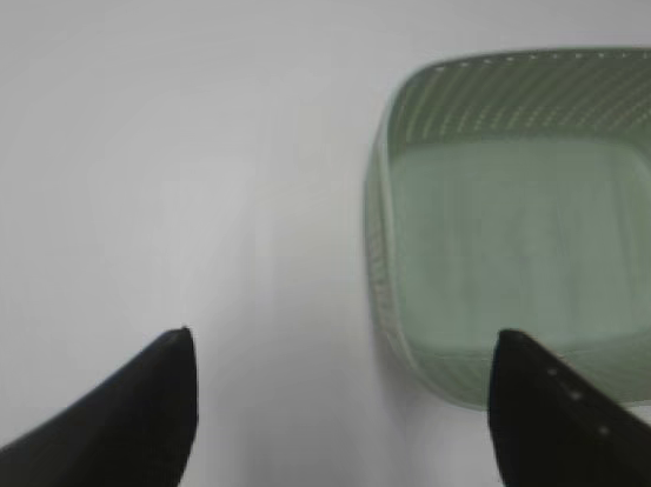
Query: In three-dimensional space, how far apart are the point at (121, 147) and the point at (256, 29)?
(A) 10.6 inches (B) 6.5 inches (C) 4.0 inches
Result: C
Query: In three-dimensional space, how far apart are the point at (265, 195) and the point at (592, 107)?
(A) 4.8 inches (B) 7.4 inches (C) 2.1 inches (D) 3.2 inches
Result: B
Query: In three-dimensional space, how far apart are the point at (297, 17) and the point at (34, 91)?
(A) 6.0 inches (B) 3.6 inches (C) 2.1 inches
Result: A
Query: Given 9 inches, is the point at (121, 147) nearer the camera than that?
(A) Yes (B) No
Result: B
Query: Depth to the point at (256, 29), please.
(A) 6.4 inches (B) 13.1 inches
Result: B
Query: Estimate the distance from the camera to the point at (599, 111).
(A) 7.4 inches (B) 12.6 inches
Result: B
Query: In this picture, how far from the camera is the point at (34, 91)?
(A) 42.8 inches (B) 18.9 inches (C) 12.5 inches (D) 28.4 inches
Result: C
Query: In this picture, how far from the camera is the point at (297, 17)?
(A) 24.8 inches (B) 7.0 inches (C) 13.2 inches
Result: C
